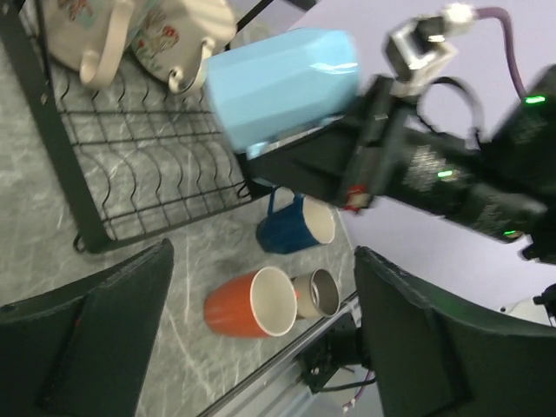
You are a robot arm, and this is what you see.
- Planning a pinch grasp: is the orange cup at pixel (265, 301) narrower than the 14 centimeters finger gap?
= yes
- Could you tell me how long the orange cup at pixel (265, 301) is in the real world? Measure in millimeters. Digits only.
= 120
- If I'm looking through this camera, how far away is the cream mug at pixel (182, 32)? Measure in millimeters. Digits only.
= 424
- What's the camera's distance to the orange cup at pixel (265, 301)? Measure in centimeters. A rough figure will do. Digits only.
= 45
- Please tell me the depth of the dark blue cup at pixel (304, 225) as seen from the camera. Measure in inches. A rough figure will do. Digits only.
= 20
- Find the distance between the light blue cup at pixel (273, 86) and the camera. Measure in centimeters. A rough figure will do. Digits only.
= 23
